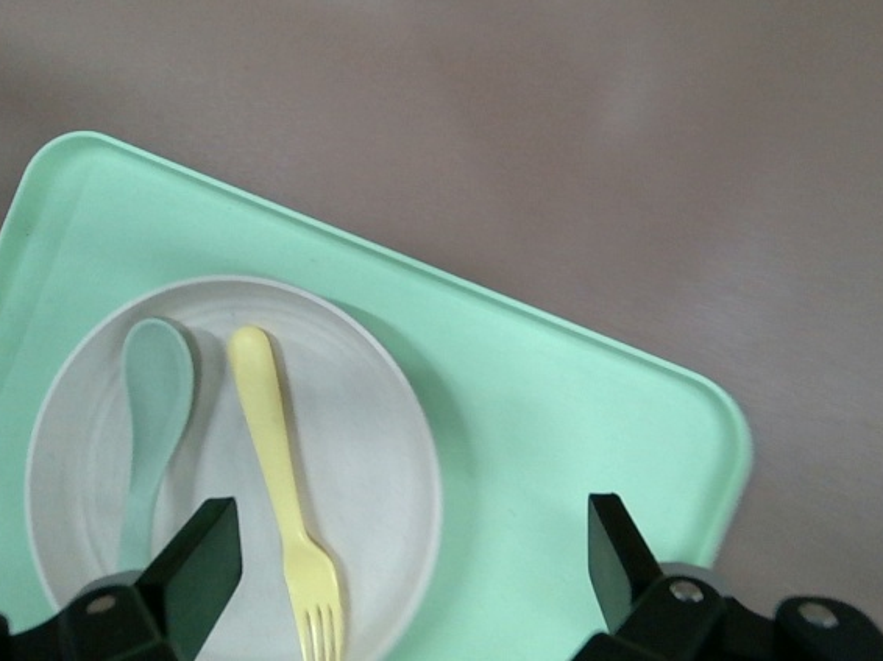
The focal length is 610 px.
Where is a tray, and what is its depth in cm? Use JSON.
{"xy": [549, 412], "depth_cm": 27.7}
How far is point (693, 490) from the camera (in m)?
0.268
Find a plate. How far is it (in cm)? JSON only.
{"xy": [365, 457], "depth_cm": 28.4}
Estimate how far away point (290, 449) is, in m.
0.287
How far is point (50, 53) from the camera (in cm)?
32.2
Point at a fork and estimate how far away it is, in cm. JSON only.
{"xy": [311, 571], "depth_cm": 27.7}
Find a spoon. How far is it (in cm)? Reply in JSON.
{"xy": [158, 364], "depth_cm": 27.9}
